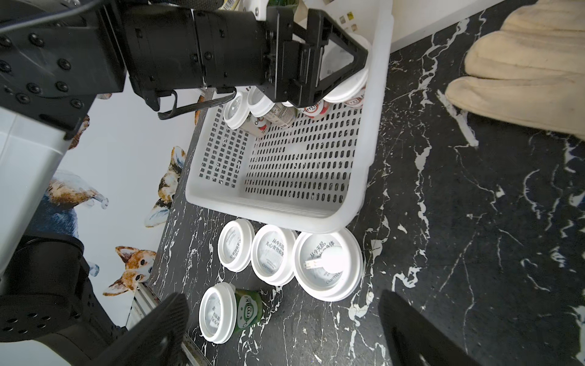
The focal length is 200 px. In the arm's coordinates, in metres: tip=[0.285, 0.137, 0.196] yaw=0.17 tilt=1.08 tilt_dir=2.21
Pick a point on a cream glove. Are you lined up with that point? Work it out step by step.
Cream glove: at (525, 62)
Going straight down, the gripper lands at: (394, 295)
Gap right in the picture ≈ 0.159 m
Gap up in the picture ≈ 0.189 m
Picture right, in the arm's axes = (cos(yaw), sin(yaw)) = (cos(0.17), sin(0.17)) = (0.986, 0.169)
Picture up, in the arm's axes = (-sin(yaw), cos(yaw)) = (-0.169, 0.986)
Move = gap right × picture right + gap up × picture up = 0.159 × (0.986, 0.169) + 0.189 × (-0.169, 0.986) = (0.125, 0.213) m
Target = tip + move = (0.285, 0.137) + (0.125, 0.213) = (0.410, 0.350) m
Length of the move = √(0.125² + 0.213²) = 0.247 m
Lined up (within 0.02 m)? 0.247 ≥ 0.02, so no
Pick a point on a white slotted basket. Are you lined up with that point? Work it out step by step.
White slotted basket: at (289, 179)
Going straight down, the gripper lands at: (394, 295)
Gap right in the picture ≈ -0.134 m
Gap up in the picture ≈ 0.168 m
Picture right, in the arm's axes = (cos(yaw), sin(yaw)) = (cos(0.17), sin(0.17)) = (0.986, 0.169)
Picture up, in the arm's axes = (-sin(yaw), cos(yaw)) = (-0.169, 0.986)
Move = gap right × picture right + gap up × picture up = -0.134 × (0.986, 0.169) + 0.168 × (-0.169, 0.986) = (-0.161, 0.143) m
Target = tip + move = (0.285, 0.137) + (-0.161, 0.143) = (0.124, 0.280) m
Length of the move = √((-0.161)² + 0.143²) = 0.215 m
Lined up (within 0.02 m)? 0.215 ≥ 0.02, so no
